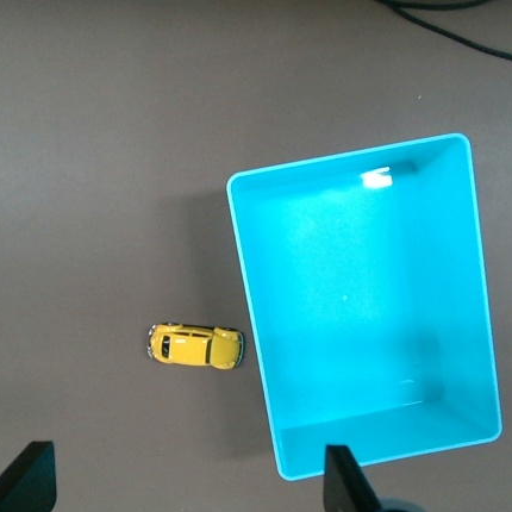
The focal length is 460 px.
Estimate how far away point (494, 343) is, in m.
0.57
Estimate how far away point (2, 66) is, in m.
0.52
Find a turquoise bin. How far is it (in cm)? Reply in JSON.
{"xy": [360, 253], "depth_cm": 55.3}
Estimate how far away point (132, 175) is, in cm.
53.7
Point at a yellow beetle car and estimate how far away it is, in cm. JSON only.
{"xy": [180, 344], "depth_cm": 53.1}
